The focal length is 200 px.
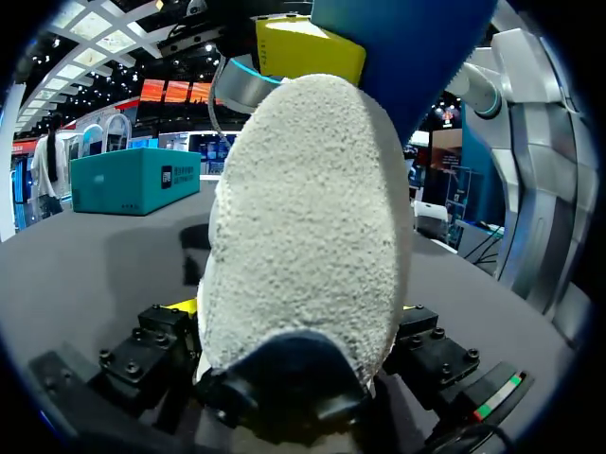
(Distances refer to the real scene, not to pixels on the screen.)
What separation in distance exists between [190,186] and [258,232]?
2.066 feet

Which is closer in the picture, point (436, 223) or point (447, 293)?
point (447, 293)

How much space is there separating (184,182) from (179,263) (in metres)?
0.42

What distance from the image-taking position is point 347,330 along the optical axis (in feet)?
0.15

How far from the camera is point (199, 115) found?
4.24 m

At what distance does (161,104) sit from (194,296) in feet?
19.79

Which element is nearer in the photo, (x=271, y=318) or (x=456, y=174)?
(x=271, y=318)

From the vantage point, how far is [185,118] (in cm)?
411.8

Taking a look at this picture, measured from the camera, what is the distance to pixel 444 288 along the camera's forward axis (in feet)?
0.60

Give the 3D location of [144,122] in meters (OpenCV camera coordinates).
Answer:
(-4.125, -2.819, 3.684)

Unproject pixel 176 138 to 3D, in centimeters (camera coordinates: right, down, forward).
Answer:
(-320.2, -234.5, 426.5)

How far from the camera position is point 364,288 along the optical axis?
0.05 m

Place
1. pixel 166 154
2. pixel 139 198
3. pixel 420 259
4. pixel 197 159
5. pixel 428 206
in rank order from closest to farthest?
pixel 420 259, pixel 139 198, pixel 166 154, pixel 197 159, pixel 428 206

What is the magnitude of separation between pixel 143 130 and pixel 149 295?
19.828 feet

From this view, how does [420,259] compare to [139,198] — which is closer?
[420,259]

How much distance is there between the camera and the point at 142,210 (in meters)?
0.32

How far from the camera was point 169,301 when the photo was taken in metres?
0.13

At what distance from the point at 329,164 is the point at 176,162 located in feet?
1.74

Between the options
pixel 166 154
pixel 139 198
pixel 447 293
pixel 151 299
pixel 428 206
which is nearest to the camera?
pixel 151 299

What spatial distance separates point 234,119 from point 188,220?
5425 millimetres

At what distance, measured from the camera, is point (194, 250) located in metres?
0.22

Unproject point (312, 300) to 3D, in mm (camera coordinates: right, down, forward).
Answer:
(4, 18, 46)

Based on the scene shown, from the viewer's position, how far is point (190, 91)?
3.90 m
